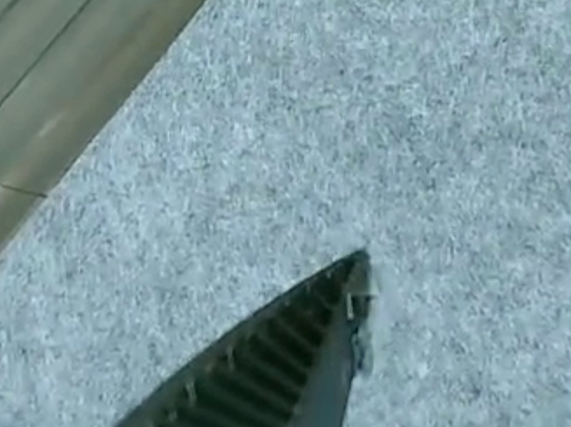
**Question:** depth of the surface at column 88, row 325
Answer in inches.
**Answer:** 10.4 inches

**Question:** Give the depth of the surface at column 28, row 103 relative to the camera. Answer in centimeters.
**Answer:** 29.3 centimeters

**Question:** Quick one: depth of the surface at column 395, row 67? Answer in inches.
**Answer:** 8.8 inches

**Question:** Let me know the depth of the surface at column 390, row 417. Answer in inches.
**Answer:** 8.2 inches

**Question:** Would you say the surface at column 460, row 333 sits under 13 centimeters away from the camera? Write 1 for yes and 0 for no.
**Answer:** 0

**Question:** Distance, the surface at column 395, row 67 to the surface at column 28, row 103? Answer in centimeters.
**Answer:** 14.0 centimeters

